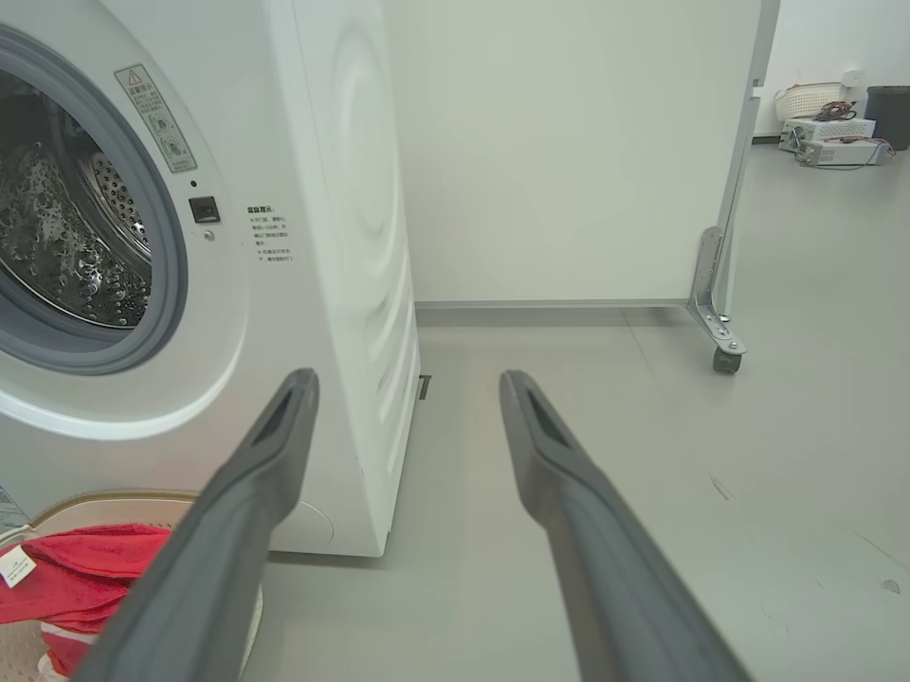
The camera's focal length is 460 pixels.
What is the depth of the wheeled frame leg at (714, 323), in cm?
89.9
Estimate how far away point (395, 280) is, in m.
0.683
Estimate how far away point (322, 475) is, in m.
0.496
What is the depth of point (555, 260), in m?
0.946
